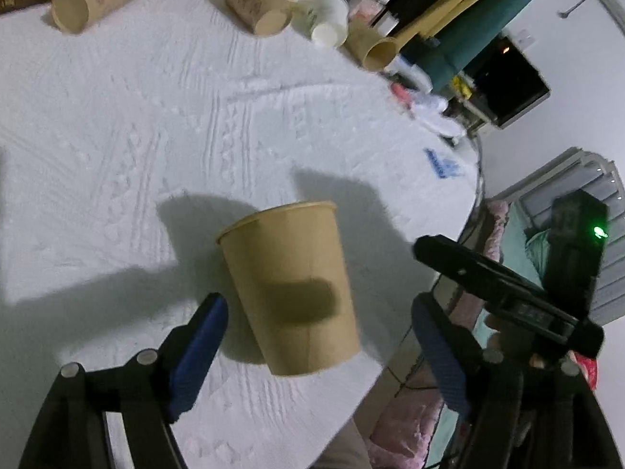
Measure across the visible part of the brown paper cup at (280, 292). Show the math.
Actual span ≈ 5.5 cm
Opposite edges: (241, 300), (347, 279)
Span in the image = √((347 - 241)² + (300 - 279)²) = 108 px
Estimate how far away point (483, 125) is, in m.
1.46
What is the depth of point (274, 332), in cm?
13.2
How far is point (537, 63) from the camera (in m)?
1.35
